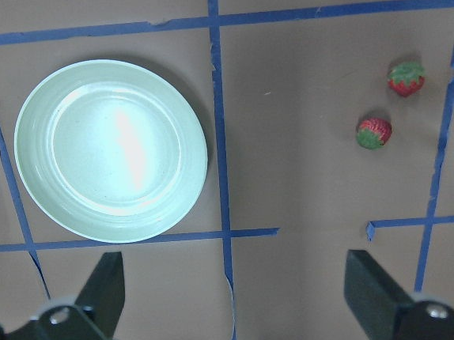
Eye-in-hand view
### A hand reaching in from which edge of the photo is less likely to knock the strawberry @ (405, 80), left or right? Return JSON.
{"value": "left"}

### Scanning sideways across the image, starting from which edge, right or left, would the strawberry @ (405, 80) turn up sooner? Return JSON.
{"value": "right"}

